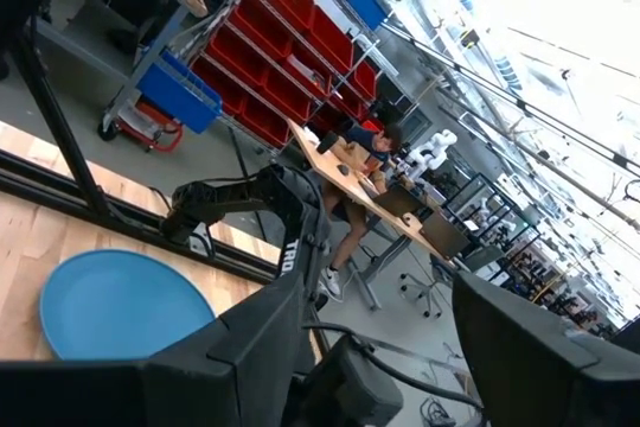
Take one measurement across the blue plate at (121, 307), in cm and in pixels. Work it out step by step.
Physical size ≈ 25.3 cm
Edges: (40, 304), (208, 304)
Size in pixels = 208 - 40 = 168 px
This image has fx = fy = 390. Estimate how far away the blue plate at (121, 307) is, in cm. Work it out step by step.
Depth = focal length · physical size / size in pixels = 390 · 25.3 / 168 = 58.7 cm
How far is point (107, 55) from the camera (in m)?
2.225
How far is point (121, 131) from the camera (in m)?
2.449
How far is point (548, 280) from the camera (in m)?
4.746
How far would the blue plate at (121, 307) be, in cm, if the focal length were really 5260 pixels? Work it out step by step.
Depth = focal length · physical size / size in pixels = 5260 · 25.3 / 168 = 792.1 cm
